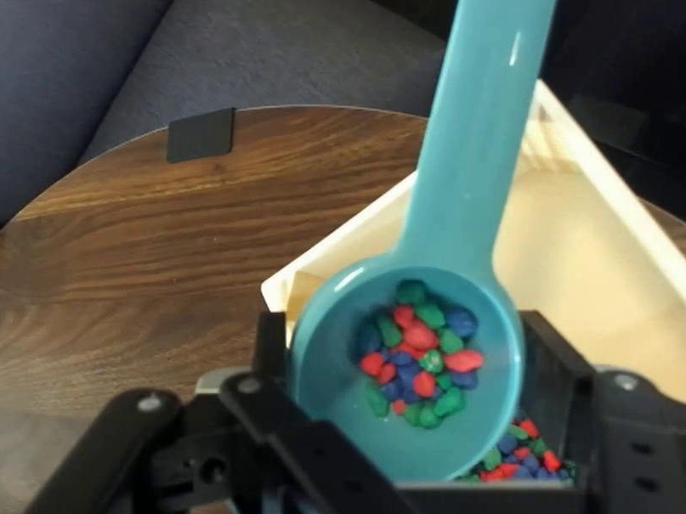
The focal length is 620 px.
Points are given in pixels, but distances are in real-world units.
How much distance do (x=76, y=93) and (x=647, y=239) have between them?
1524 mm

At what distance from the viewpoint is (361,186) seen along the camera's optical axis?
0.321 metres

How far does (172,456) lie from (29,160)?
62.68 inches

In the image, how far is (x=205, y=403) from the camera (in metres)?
0.122

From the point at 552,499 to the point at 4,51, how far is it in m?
1.549

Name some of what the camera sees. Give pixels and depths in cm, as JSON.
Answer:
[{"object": "measuring cup", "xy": [453, 223], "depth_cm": 15.5}]

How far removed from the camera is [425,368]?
0.166 meters

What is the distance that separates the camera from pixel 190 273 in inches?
14.57

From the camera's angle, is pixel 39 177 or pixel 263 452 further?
pixel 39 177

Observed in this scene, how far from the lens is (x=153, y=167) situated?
1.311ft

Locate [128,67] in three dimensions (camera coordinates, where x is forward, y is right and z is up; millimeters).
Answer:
(1530, -536, 475)

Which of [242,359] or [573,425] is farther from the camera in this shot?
[242,359]

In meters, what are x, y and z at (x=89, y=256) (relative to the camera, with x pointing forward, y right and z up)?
(0.419, -0.176, 0.001)

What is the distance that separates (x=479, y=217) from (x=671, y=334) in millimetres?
132

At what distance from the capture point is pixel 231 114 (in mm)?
372

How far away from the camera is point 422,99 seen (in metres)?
1.115

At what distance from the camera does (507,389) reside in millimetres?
159
